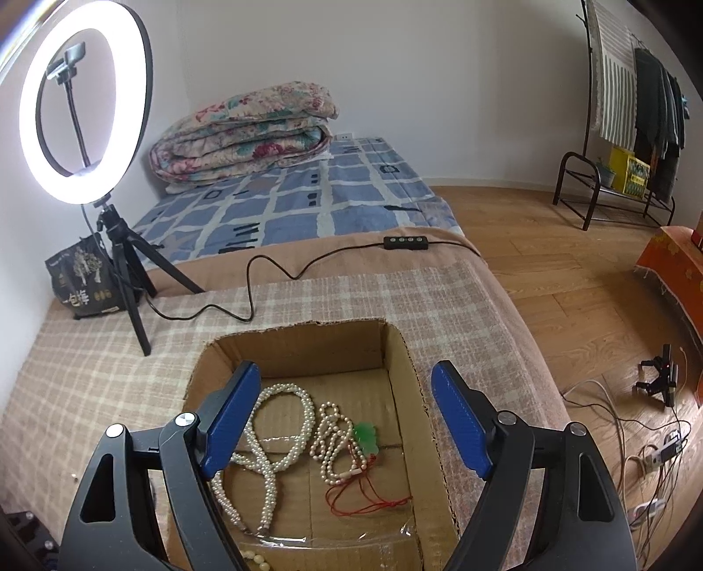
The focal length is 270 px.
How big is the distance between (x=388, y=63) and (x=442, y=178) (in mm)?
738

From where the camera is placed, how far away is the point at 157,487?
0.159 meters

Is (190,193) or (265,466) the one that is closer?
(265,466)

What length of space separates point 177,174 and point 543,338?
4.492 ft

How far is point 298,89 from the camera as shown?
711 mm

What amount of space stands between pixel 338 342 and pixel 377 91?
1.370m

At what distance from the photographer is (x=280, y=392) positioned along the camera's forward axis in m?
0.233

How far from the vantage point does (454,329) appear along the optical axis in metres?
0.275

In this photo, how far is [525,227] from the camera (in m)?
1.052

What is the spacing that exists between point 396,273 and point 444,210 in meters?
0.254

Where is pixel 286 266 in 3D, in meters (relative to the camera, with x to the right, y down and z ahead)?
(-0.089, -0.038, 0.396)

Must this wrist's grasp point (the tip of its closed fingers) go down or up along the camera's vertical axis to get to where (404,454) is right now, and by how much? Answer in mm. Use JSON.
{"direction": "down", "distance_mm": 92}

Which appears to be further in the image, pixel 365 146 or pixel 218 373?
pixel 365 146

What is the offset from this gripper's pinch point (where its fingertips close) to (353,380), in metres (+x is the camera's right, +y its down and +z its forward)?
(0.006, 0.045, 0.112)

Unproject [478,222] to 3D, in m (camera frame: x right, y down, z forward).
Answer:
(0.606, -0.321, 1.108)

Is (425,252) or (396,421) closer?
(396,421)

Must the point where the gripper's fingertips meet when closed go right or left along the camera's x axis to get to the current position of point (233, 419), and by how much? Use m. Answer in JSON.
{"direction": "left", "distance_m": 0.040}

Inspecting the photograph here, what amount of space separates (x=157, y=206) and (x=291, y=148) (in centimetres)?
58.0

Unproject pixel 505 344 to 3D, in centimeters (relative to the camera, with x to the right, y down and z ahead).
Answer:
(16.5, 5.4, 24.2)

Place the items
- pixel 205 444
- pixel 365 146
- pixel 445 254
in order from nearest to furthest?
1. pixel 205 444
2. pixel 445 254
3. pixel 365 146

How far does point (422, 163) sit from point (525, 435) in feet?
5.092

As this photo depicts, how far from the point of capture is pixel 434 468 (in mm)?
132

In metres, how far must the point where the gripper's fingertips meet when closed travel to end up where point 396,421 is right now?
0.113

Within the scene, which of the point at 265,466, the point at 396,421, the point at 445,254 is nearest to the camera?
the point at 265,466

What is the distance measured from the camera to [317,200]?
623 mm

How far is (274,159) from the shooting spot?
0.890 m

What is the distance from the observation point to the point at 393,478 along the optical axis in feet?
0.560
